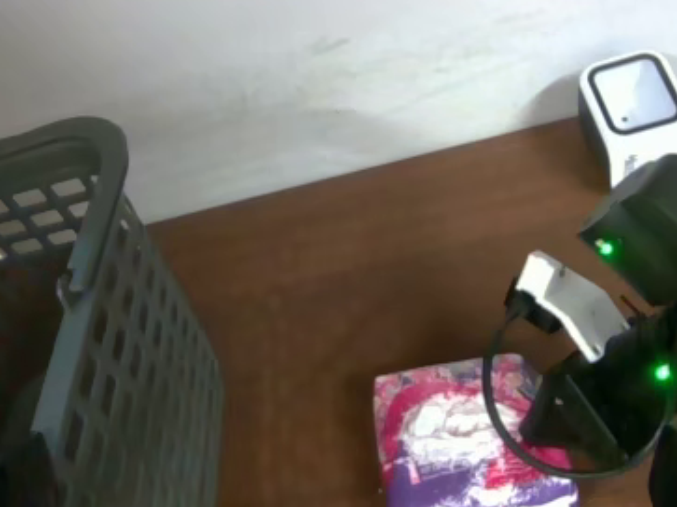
distance camera to the spot at <413, 438> (cm): 45.6
estimated depth of the spot at <355, 110> (cm): 68.7
the spot at <629, 40> distance from viewpoint (cm): 63.2
real distance the spot at <75, 431> to the spot at <224, 224> (cm): 44.8
nearer item, the spot at <75, 431> vs the spot at <224, 224>: spot at <75, 431>
the spot at <469, 435> z-depth (cm): 44.1
distance between the spot at <629, 40> and the spot at <469, 435> (cm): 46.2
the spot at <142, 211> camera range (cm): 78.9
